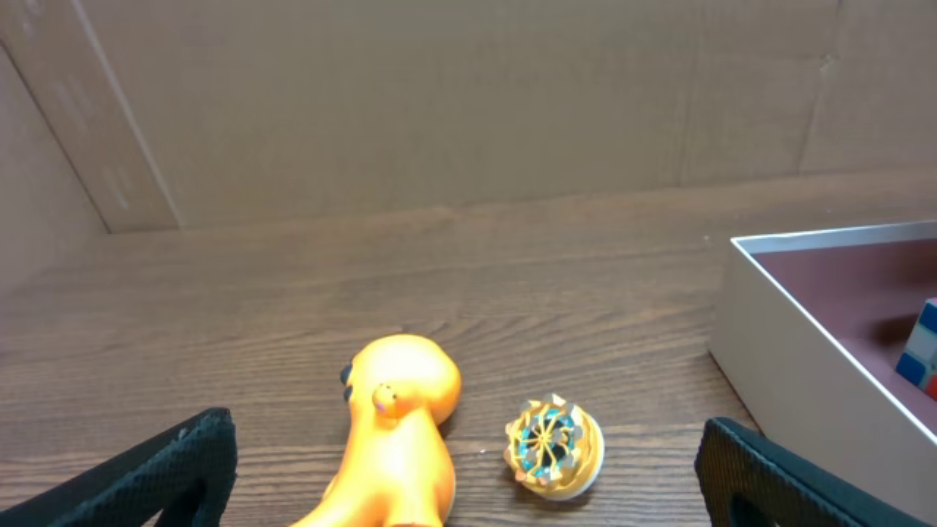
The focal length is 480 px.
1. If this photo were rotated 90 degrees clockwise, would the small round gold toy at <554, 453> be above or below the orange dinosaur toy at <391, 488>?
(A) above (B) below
B
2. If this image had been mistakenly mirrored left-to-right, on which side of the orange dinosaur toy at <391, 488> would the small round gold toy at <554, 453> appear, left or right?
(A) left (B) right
A
